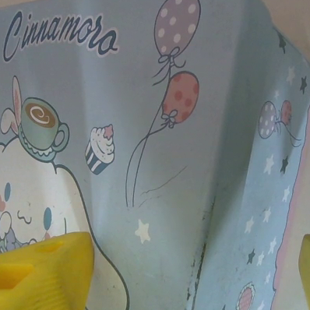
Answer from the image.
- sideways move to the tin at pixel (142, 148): 1.6 cm left
